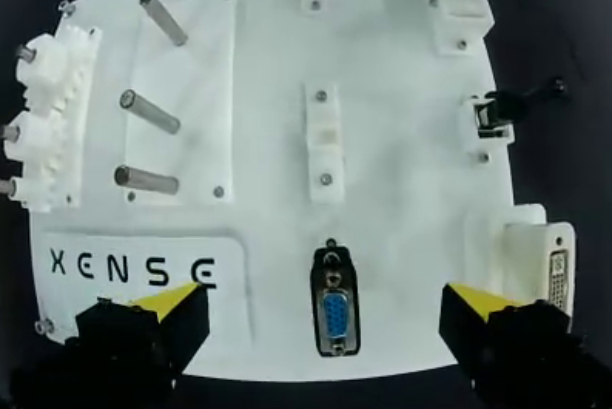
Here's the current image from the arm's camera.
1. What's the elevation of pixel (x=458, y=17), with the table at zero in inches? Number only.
1.1
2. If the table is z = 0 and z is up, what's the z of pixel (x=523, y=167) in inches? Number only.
0.0
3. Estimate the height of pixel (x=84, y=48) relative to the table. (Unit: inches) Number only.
0.7
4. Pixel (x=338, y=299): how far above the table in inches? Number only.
2.0
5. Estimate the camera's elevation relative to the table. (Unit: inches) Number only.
6.2
